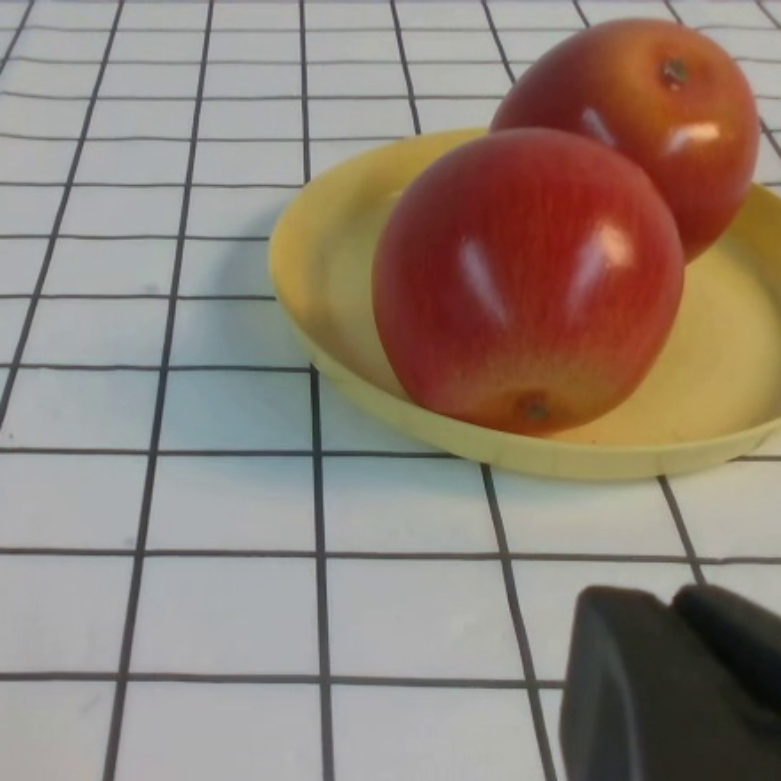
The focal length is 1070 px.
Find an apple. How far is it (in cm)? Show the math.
Position in the image: (528, 258)
Endpoints: (376, 242), (672, 316)
Size in pixels = √((672 − 376)² + (316 − 242)²) = 305 px
Physical size ≈ 7.9 cm
Distance = focal length × physical size ÷ size in pixels = 1070 × 7.9 ÷ 305 = 27.7 cm
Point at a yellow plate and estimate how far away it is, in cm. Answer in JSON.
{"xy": [733, 377], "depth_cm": 32.8}
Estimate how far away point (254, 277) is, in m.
0.38
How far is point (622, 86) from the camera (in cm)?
30.0
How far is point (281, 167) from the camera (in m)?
0.44
